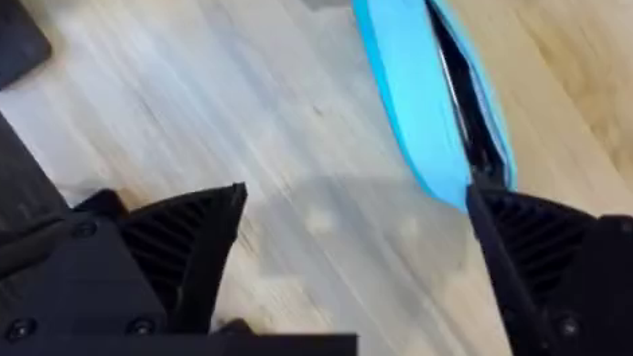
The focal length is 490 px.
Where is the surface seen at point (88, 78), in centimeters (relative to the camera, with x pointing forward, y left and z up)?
(46.3, 20.9, 9.2)

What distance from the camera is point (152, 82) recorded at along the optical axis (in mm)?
463

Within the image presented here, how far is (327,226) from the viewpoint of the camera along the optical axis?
47.1 cm

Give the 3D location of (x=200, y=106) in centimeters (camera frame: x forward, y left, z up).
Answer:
(46.4, 10.7, 6.7)

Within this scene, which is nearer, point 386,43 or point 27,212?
point 386,43

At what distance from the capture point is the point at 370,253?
0.473 m

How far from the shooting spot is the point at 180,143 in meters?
0.466

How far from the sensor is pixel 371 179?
1.533ft

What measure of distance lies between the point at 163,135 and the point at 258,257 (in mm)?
145

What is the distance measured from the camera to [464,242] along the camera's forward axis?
0.471 meters

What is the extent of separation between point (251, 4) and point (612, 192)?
1.289 ft

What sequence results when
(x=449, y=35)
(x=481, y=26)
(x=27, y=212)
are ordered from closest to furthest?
(x=449, y=35) < (x=481, y=26) < (x=27, y=212)

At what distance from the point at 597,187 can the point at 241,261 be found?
0.353 metres

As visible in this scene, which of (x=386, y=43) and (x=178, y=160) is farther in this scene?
(x=178, y=160)

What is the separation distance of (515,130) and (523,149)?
0.020 metres

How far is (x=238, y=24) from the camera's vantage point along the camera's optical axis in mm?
458

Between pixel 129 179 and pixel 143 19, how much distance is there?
148 mm

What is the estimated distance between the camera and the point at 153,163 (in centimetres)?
46.8

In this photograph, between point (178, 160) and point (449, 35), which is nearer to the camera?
point (449, 35)

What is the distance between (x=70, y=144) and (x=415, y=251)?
13.27 inches

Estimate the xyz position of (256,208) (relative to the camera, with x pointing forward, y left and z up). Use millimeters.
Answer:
(470, 56, -29)

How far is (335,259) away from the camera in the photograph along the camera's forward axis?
0.473 m

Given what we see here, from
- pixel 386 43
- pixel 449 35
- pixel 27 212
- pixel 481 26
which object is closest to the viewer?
pixel 449 35
